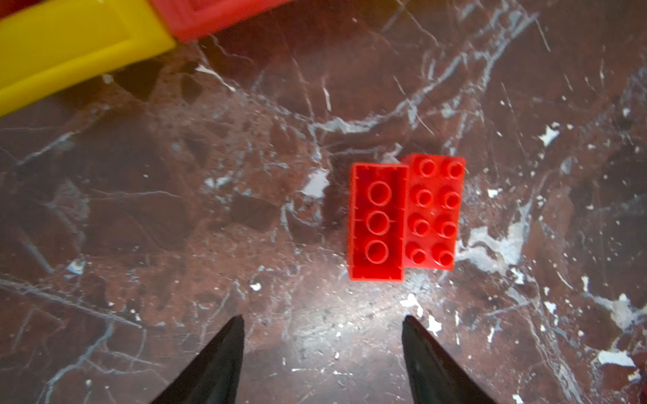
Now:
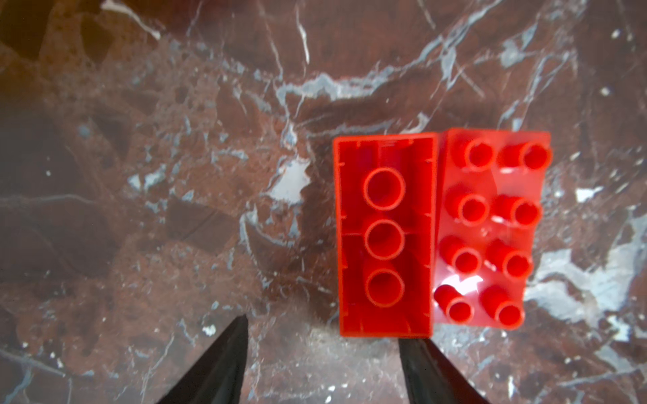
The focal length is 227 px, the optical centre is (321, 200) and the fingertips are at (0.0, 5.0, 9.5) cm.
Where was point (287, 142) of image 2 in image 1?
[315, 158]
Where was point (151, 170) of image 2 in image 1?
[221, 175]
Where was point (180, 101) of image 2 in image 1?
[245, 130]
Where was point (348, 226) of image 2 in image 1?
[358, 215]
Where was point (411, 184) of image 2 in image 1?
[394, 191]
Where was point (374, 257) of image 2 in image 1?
[371, 233]
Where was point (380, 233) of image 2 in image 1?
[375, 219]
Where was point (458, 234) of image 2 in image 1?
[417, 212]
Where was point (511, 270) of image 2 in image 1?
[445, 232]
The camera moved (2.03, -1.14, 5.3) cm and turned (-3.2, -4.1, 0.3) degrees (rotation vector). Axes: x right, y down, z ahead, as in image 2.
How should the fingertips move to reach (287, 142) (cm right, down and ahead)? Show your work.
In image 1: (315, 158)
Lens distortion: small
Without the rotation = (315, 158) rotated by (3.2, 4.1, -0.3) degrees = (331, 145)
Shift in x = 331 - 287 = 44 px
Pixels from centre = 331 - 321 = 10 px
Depth = (focal length * move right - pixels from centre * move ahead) / shift = (227 * 2.03 - 10 * 5.3) / 44 = (460.81 - 53) / 44 = 407.81 / 44 = 9.3 cm
Right of the camera: about -1.4 cm
Down from the camera: about -2.2 cm
From the fingertips = (right, down, depth) - fingertips = (-1.4, -2.2, 9.3) - (0.0, 5.0, 9.5) = (-1.4, -7.2, -0.2) cm
If I closed now, would that point be between the fingertips? no
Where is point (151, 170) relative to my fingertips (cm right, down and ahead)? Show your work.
In image 1: (221, 175)
Lens distortion: small
Without the rotation = (221, 175) rotated by (3.2, 4.1, -0.3) degrees = (239, 163)
Shift in x = 239 - 151 = 88 px
Pixels from centre = 239 - 321 = -82 px
Depth = (focal length * move right - pixels from centre * move ahead) / shift = (227 * 2.03 - (-82) * 5.3) / 88 = (460.81 - (-434.6)) / 88 = 895.41 / 88 = 10.2 cm
Right of the camera: about -7.7 cm
Down from the camera: about -1.2 cm
From the fingertips = (right, down, depth) - fingertips = (-7.7, -1.2, 10.2) - (0.0, 5.0, 9.5) = (-7.7, -6.2, 0.7) cm
If I closed now, would that point be between the fingertips? no
